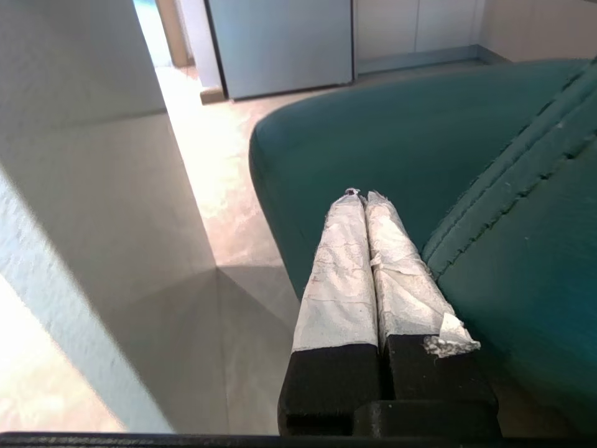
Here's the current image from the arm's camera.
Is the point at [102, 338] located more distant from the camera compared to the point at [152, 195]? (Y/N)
N
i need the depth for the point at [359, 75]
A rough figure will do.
2123 mm
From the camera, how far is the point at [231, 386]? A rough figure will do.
845 mm
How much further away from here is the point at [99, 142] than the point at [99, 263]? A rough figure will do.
62 mm
